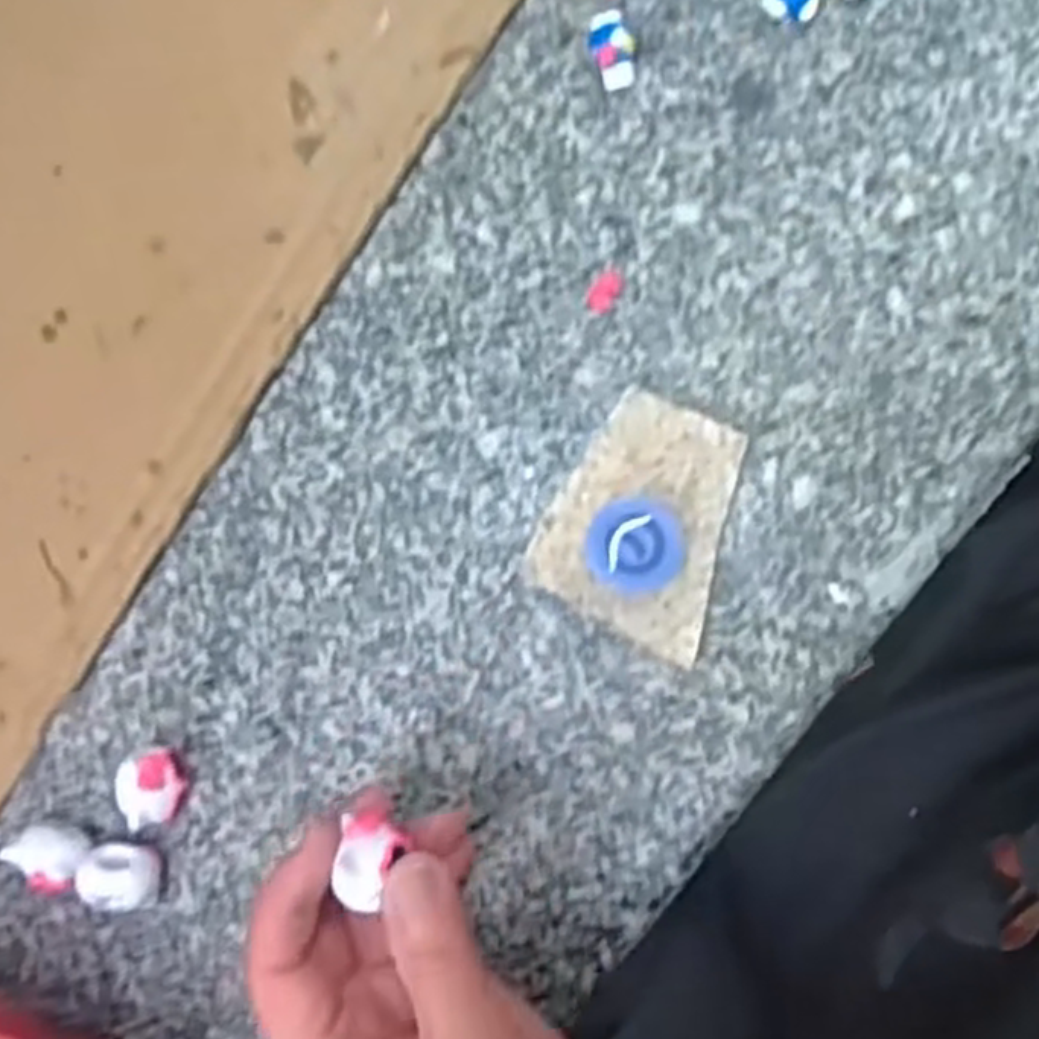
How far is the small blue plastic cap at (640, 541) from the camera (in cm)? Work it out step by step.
Edges: (582, 547), (686, 547)
Physical span ≈ 3.2 cm
Apparent span = 686 - 582 = 104 px
Focal length ≈ 1150 px
Distance from the camera = focal length * physical span / apparent span = 1150 * 3.2 / 104 = 35.4 cm
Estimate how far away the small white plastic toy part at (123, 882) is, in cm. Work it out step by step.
Edges: (73, 877), (162, 877)
Physical span ≈ 3.0 cm
Apparent span = 162 - 73 = 89 px
Distance from the camera = focal length * physical span / apparent span = 1150 * 3.0 / 89 = 38.8 cm
